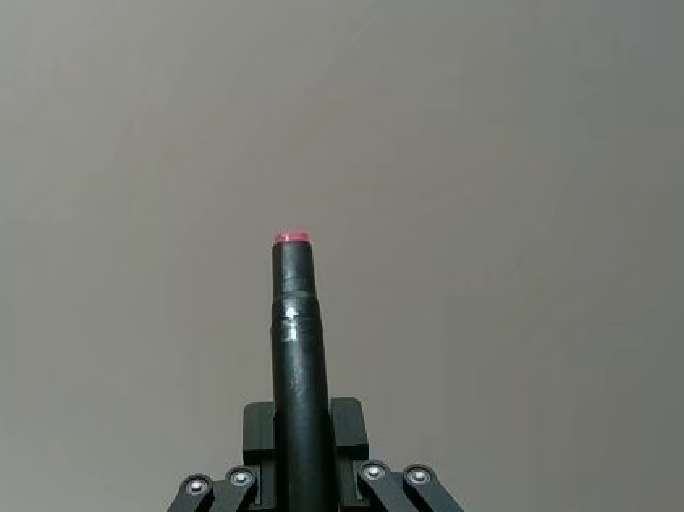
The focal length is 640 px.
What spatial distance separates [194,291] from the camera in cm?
35.1

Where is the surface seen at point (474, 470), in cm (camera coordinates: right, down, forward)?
(5.8, 9.5, 29.0)

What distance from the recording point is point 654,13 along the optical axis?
0.782 ft

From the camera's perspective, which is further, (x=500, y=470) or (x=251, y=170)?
(x=251, y=170)

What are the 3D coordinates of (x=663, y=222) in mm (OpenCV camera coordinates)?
(118, -13, 246)

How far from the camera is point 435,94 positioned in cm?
27.8

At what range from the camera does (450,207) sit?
28.1 centimetres

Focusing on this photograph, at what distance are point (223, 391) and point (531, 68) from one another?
22.4 centimetres

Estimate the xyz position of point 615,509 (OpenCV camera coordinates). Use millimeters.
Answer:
(108, 101, 265)

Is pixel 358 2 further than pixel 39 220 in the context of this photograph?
No

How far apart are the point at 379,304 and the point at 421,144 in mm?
76

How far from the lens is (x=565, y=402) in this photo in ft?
0.883

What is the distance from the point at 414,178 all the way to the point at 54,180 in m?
0.242

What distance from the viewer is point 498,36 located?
0.865 feet

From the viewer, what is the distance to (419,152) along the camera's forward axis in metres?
0.285

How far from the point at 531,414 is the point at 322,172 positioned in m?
0.142

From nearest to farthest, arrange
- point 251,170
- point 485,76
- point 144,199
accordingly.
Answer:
point 485,76, point 251,170, point 144,199

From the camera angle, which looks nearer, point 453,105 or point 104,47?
point 453,105

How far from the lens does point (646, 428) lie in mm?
257

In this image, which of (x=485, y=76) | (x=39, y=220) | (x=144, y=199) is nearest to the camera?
(x=485, y=76)

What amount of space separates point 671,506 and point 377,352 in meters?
0.129

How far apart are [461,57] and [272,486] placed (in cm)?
19.9

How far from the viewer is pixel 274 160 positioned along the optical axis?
1.046ft
